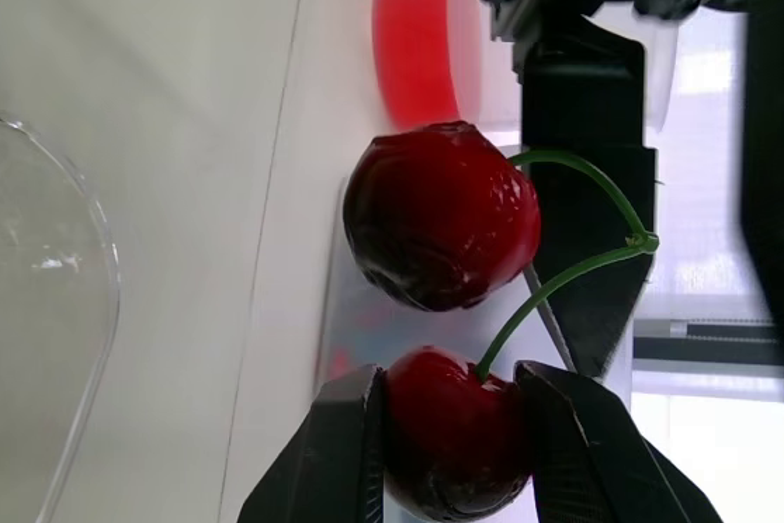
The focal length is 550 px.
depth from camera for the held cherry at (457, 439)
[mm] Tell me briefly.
It's 87 millimetres away.
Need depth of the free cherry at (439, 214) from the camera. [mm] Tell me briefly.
Around 88 millimetres.
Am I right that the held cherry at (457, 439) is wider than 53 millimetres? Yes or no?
no
